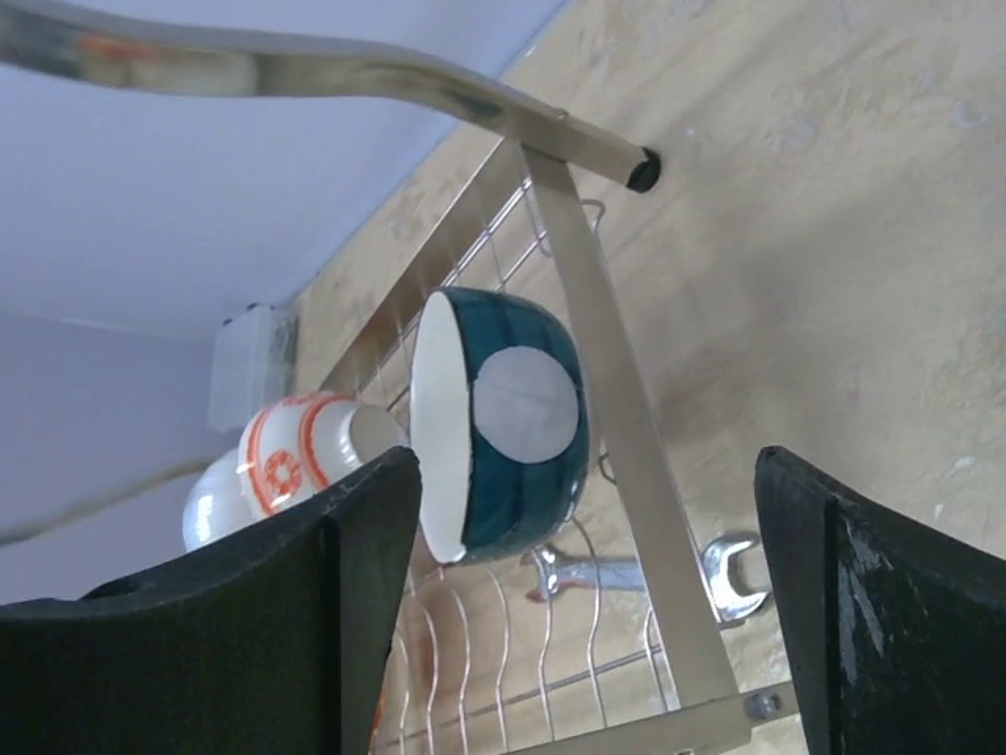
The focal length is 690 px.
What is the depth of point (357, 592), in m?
0.11
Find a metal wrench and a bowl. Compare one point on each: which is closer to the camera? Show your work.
Metal wrench: pixel (565, 570), depth ≈ 38.5 cm
Bowl: pixel (500, 425), depth ≈ 23.0 cm
Compare the depths: 23.0 < 38.5
Answer: bowl
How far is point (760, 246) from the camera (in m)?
0.31
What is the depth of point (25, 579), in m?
0.78
